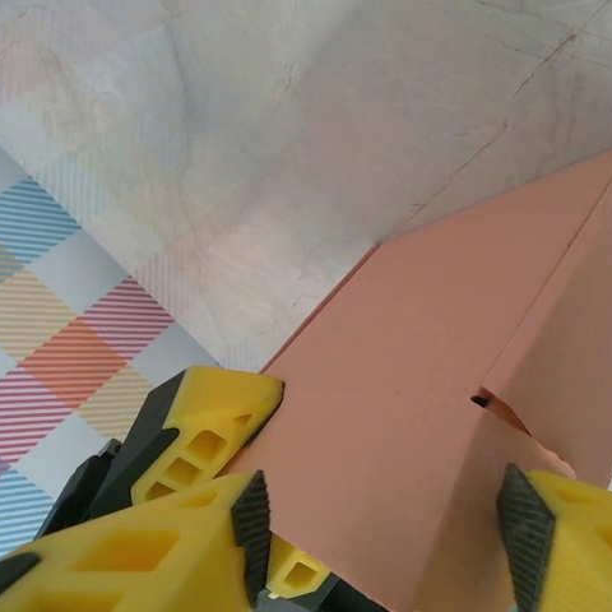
Lining up the fingers on the box @ [485, 332] means moving them 1.0 inches to the right and 0.5 inches up.
In this image, the depth of the box @ [485, 332] is roughly 4.8 inches.
